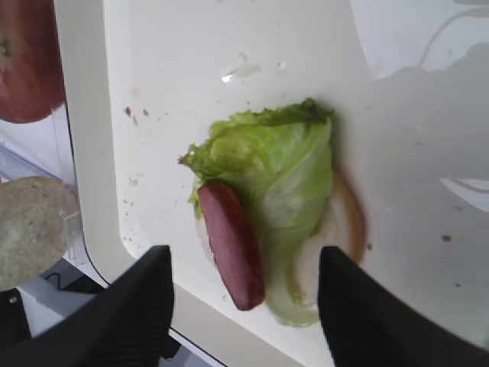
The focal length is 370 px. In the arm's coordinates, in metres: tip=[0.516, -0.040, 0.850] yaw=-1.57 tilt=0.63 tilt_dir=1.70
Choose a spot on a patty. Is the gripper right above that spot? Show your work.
Patty: at (232, 240)
Where the gripper would land: (305, 218)
Offset right in the picture ≈ -0.025 m
Offset up in the picture ≈ -0.012 m
Picture right, in the arm's axes = (cos(yaw), sin(yaw)) = (cos(-1.57), sin(-1.57)) = (0.001, -1.000)
Picture up, in the arm's axes = (-sin(yaw), cos(yaw)) = (1.000, 0.001)
Move = offset right · picture right + offset up · picture up = -0.025 · (0.001, -1.000) + (-0.012) · (1.000, 0.001) = (-0.012, 0.025) m
Goal = tip + move = (0.516, -0.040) + (-0.012, 0.025) = (0.504, -0.015) m
Distance to move = √((-0.012)² + 0.025²) = 0.028 m
Lined up (within 0.02 m)? 0.028 ≥ 0.02, so no
